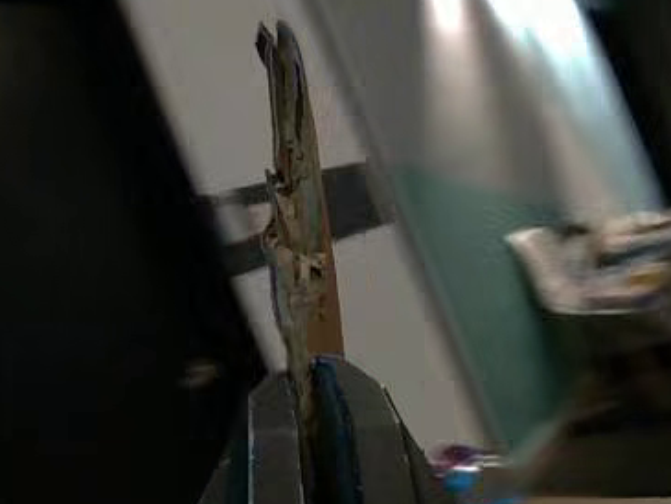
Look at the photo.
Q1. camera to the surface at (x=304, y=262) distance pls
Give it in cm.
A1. 11.1

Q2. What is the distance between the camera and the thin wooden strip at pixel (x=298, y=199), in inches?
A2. 4.6

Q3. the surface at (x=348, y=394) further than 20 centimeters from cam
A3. No.

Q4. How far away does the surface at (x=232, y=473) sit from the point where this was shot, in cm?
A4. 7.9

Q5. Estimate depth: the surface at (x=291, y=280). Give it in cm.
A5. 11.0

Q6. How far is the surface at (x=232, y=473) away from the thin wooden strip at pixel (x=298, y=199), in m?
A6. 0.049

